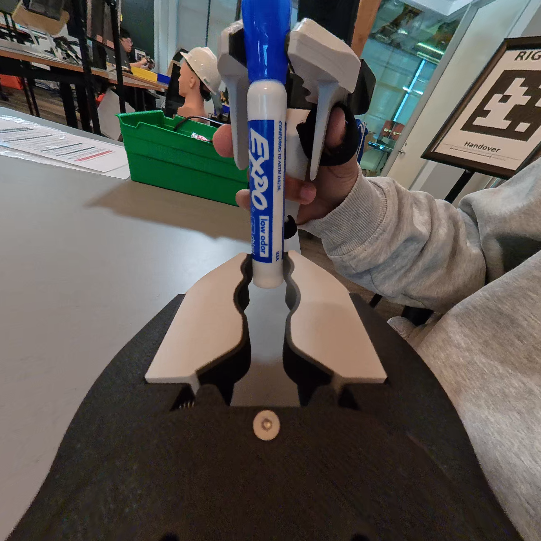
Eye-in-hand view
From the viewpoint of this photo, the green bin @ (175, 157) is 39.6cm away.
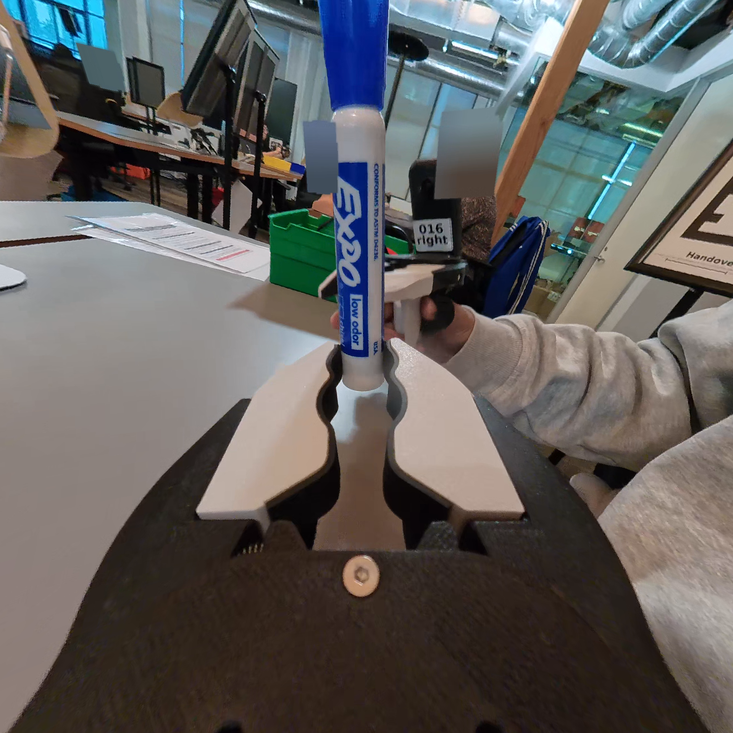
From the viewpoint of this photo, the marker @ (360, 254) is 10.3cm away.
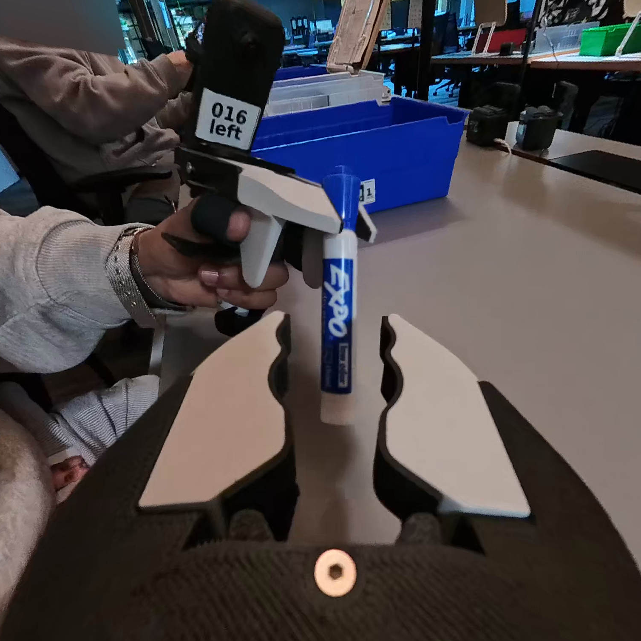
From the viewpoint of this photo, the blue bin @ (380, 149) is 41.3cm away.
